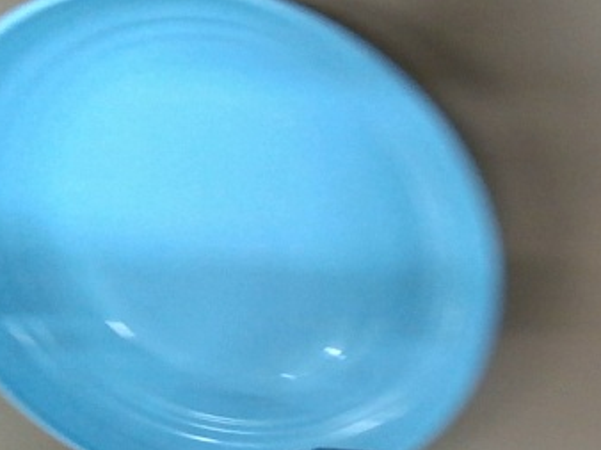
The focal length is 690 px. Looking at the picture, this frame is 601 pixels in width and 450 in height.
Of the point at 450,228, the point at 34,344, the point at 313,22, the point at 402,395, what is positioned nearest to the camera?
the point at 313,22

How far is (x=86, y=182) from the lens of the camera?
25.4 cm

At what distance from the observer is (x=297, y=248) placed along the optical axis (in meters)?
0.248

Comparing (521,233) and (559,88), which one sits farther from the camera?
(521,233)

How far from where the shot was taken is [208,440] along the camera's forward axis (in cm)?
28.3

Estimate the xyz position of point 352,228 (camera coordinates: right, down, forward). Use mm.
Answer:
(19, 1, 240)

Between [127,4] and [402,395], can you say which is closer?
[127,4]

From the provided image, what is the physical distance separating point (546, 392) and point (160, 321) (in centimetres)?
15.2

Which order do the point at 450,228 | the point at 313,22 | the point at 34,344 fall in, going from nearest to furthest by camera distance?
the point at 313,22 → the point at 450,228 → the point at 34,344

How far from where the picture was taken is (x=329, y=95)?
0.218 meters

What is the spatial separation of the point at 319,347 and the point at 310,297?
2.1cm

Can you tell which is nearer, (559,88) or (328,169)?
(559,88)

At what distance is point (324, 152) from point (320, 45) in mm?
40

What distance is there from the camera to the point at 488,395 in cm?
26.4

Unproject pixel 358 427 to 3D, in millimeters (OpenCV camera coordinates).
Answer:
(22, 78, 263)

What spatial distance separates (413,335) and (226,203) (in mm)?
81

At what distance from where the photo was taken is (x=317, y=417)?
0.270m

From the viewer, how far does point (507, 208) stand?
0.755ft

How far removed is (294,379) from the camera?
0.885 feet

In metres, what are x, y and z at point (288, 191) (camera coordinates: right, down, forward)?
(-0.003, -0.012, 0.239)

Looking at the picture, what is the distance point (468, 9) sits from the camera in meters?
0.206

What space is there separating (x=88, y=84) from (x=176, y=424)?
0.449ft

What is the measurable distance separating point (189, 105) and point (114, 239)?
0.061 m
